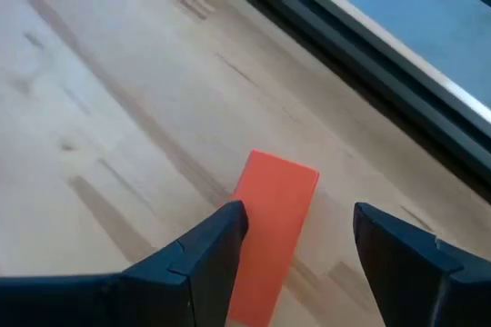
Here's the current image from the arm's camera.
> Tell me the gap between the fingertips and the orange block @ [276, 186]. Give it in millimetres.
It's 14 millimetres.
